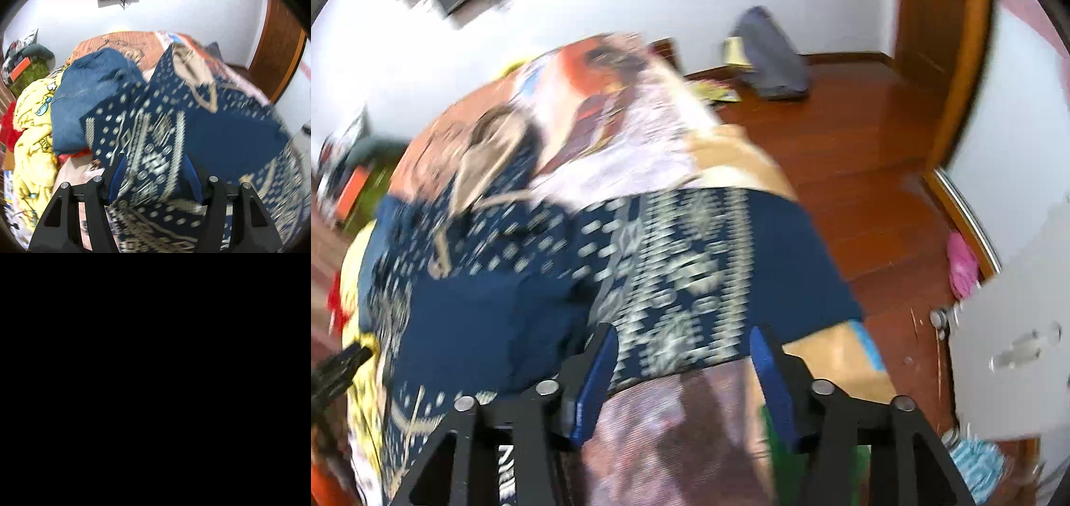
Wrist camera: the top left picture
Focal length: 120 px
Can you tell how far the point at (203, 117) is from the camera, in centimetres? Approximately 21.5 centimetres.
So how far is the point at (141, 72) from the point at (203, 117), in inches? Looks like 6.7 inches.
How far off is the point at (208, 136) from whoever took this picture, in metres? I'd estimate 0.189 metres.
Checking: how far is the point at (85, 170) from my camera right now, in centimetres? About 21.4 centimetres from the camera.
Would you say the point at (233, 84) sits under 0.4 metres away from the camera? yep
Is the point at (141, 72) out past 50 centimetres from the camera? nope
